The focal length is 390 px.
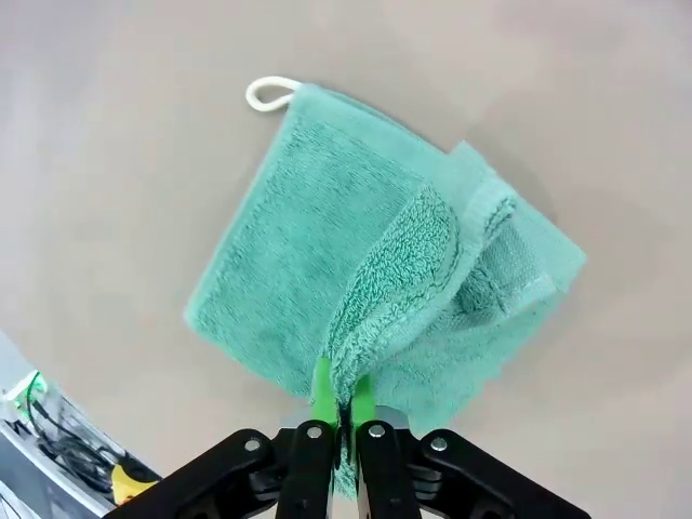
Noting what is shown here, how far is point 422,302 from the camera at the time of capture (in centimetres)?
13.1

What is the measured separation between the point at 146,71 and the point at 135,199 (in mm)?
85

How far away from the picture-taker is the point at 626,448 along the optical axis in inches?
9.24

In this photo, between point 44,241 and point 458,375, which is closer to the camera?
point 458,375

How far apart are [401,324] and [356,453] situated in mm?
48

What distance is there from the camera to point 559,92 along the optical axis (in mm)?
178

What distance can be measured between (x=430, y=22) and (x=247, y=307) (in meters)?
0.200

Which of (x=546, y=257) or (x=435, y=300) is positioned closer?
(x=435, y=300)

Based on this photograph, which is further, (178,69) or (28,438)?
(28,438)

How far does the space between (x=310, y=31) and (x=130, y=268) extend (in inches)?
7.76

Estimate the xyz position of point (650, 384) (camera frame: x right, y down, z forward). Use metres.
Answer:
(0.224, 0.086, 0.216)

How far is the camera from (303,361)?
0.245 metres

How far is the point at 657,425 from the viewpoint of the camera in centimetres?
22.5

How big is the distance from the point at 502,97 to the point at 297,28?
0.118m

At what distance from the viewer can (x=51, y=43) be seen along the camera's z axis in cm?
20.7

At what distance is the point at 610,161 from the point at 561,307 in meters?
0.092

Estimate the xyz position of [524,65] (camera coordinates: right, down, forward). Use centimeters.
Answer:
(9.6, -10.9, 17.7)

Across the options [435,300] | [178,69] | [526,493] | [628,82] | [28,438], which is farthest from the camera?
[28,438]

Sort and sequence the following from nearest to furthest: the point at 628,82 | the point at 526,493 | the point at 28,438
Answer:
the point at 526,493 → the point at 628,82 → the point at 28,438

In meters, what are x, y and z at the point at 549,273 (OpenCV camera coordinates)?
(0.110, 0.003, 0.193)

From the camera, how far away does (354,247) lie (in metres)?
0.219

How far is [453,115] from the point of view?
192 millimetres

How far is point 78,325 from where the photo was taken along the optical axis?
0.276m
